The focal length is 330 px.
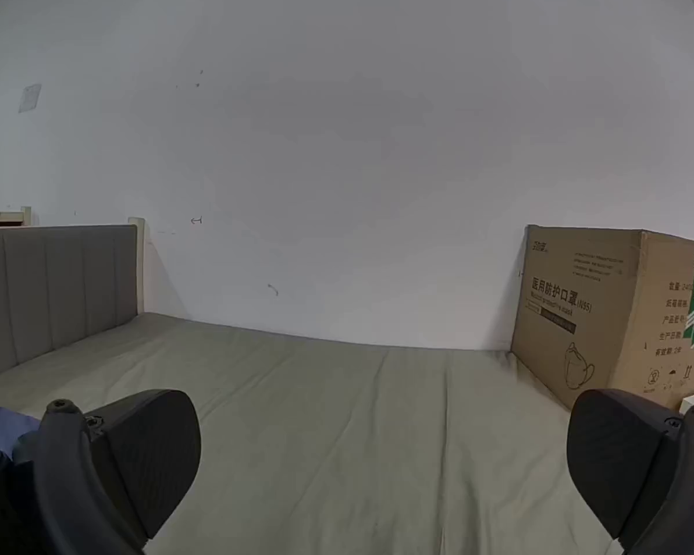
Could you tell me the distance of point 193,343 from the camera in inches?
39.32

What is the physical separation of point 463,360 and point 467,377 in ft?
0.436

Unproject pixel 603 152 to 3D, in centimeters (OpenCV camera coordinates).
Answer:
(102.7, -48.3, 98.7)

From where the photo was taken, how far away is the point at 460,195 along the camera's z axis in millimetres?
1094

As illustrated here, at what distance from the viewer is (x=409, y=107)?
1054mm

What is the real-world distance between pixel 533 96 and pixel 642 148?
0.574m

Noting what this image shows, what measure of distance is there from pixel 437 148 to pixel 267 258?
0.724 meters

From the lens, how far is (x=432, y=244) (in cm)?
113.1

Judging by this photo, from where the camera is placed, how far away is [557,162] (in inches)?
40.56

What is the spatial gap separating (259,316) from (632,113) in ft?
5.821

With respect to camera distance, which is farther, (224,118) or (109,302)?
(224,118)

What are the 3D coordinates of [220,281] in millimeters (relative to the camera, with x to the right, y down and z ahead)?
(-477, 21, 1200)

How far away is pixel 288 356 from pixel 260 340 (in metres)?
0.161

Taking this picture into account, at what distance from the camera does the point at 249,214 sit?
3.790 feet

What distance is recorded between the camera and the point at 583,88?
37.50 inches

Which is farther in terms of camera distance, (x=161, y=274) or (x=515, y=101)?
(x=161, y=274)

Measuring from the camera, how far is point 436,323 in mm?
1174

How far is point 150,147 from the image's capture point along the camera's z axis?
3.737ft

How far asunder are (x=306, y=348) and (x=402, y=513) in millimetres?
705

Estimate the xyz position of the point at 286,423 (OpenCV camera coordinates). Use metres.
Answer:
(-0.132, 0.312, 0.663)
